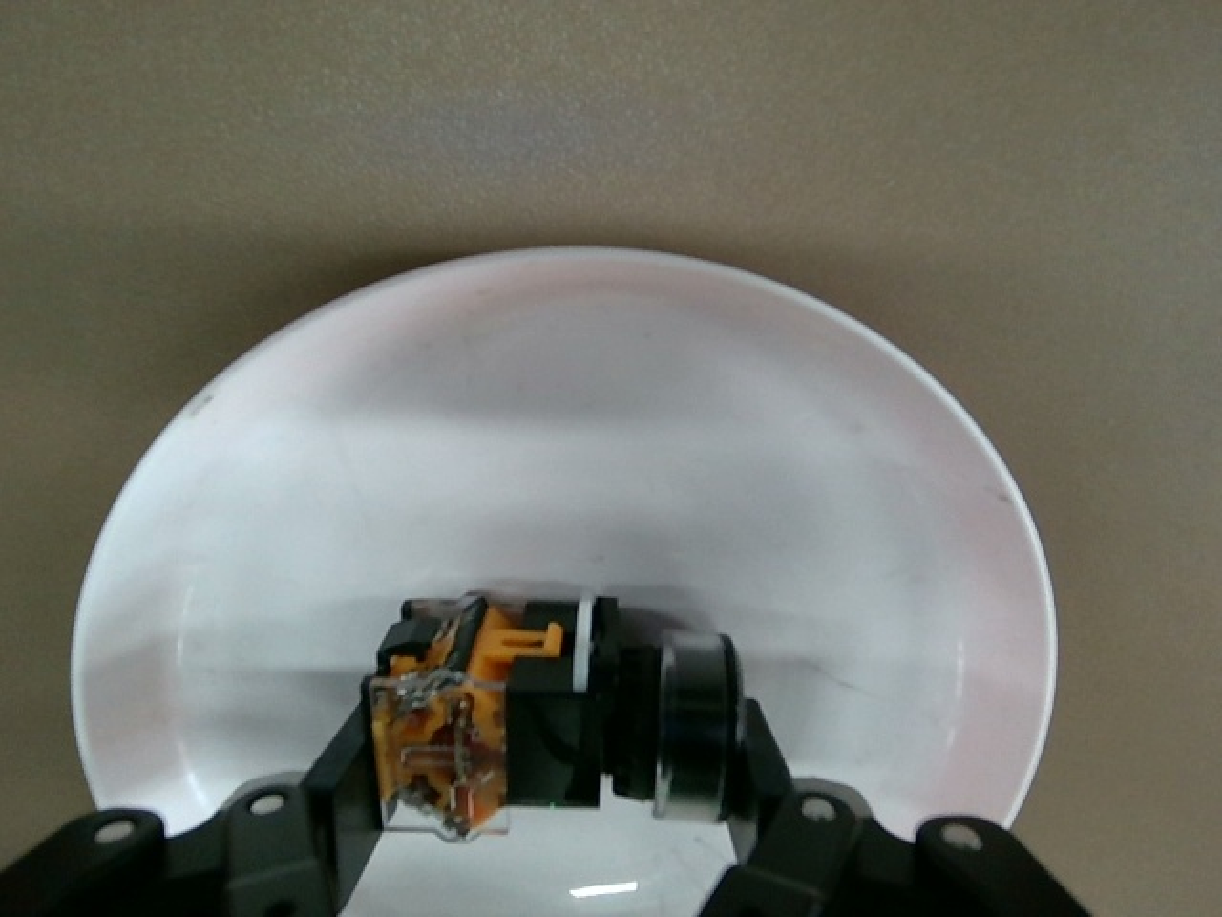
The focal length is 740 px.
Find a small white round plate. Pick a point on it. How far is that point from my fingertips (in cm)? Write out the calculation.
Where the fingertips would meet: at (566, 730), depth ≈ 16.4 cm
Small white round plate: at (669, 434), depth ≈ 13.8 cm
Forward = object depth − fingertip depth = 13.8 − 16.4 = -2.6 cm
Right of the fingertips ≈ 2.1 cm
Down from the fingertips ≈ -6.5 cm
Straight-line distance = √(forward² + right² + down²) = √((-2.6)² + 2.1² + (-6.5)²) = 7.3 cm
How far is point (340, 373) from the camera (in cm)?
12.6
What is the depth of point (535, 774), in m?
0.13
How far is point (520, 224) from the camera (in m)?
0.13
